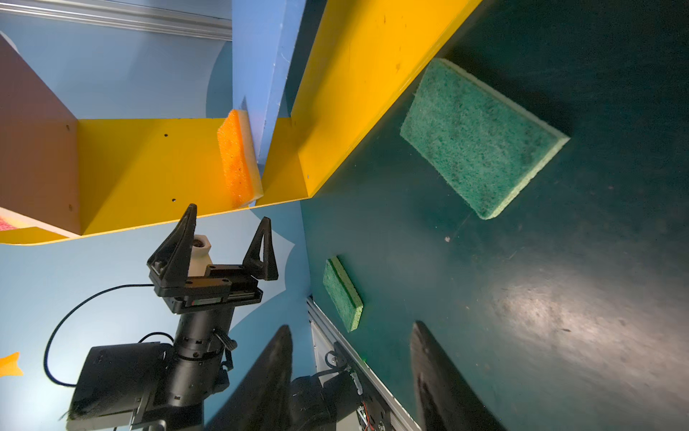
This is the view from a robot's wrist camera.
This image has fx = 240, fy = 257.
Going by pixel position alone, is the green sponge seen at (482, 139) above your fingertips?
Yes.
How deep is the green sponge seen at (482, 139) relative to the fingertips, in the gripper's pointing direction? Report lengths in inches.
Still 4.4 inches.
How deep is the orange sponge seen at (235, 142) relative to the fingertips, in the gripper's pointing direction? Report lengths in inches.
Still 10.3 inches.
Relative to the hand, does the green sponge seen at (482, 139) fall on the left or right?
Right, as far as I can tell.
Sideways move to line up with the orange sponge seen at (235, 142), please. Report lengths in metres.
Best guess: 0.147 metres to the left.
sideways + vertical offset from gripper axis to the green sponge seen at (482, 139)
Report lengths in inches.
Shift 4.0 inches to the right and 1.7 inches up.
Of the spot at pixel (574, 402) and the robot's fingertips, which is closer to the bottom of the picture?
The spot at pixel (574, 402) is closer to the bottom edge than the robot's fingertips.
